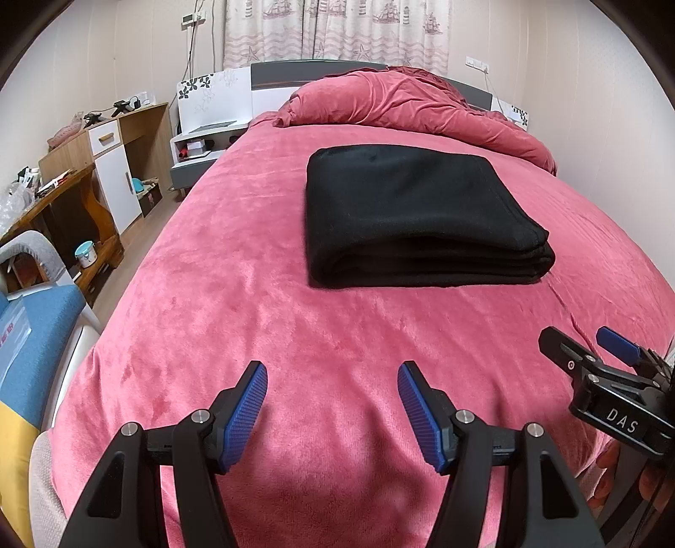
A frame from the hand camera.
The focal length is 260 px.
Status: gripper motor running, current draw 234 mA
Guess how far the pink bed cover seen at column 236, row 270 is from the lens. Measure in centimeters. Return JSON. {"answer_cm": 24.9}
At what distance from the camera does the point seen at column 418, row 215 appear? Measure in centimeters. Return JSON. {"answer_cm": 21.4}
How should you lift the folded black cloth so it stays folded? Grip all layers and lift gently
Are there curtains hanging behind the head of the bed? Yes, there are
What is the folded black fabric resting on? The folded black fabric is on the pink-covered bed.
distance camera the bunched red duvet seen at column 405, row 101
Measure in centimeters. Return JSON. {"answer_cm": 96.2}
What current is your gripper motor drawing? 234 mA
